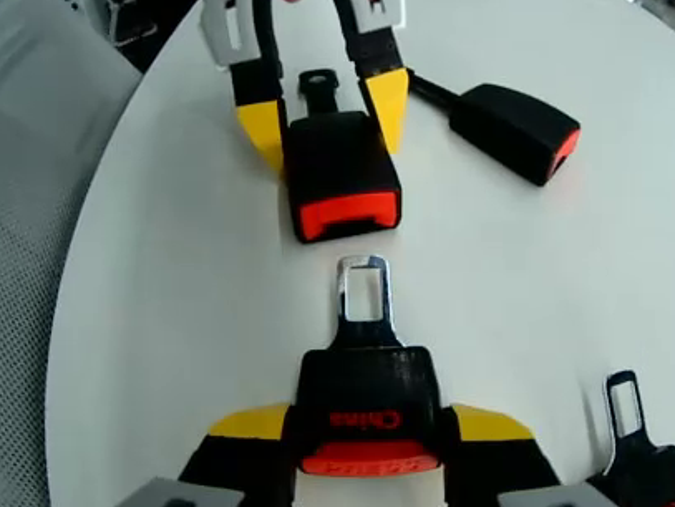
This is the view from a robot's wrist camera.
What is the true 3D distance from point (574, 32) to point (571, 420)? 0.482 m
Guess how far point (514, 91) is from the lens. 0.186 m
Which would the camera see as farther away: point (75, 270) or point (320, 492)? Point (75, 270)
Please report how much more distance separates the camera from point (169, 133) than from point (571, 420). 0.117 m
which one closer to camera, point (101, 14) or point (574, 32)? Point (574, 32)
